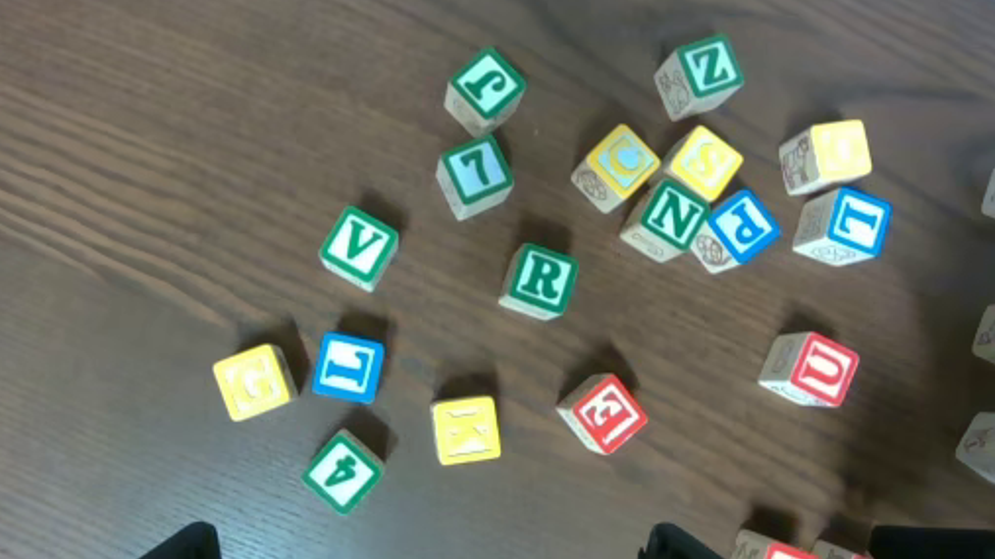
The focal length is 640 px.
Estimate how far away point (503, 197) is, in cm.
34.4
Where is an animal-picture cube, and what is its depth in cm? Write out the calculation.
Location: (842, 228)
Endpoints: (832, 263), (853, 192)
Size in the image = sqrt((853 - 832)^2 + (263 - 192)^2) = 74 px
Actual size: about 3.9 cm
Distance = focal length * actual size / size in the image = 640 * 3.9 / 74 = 33.7 cm
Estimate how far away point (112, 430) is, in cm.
33.4
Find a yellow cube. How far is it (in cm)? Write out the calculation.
Location: (468, 434)
Endpoints: (461, 398), (470, 461)
Size in the image = sqrt((470 - 461)^2 + (461 - 398)^2) = 64 px
Actual size: about 3.1 cm
Distance = focal length * actual size / size in the image = 640 * 3.1 / 64 = 31.0 cm
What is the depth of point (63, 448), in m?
0.332
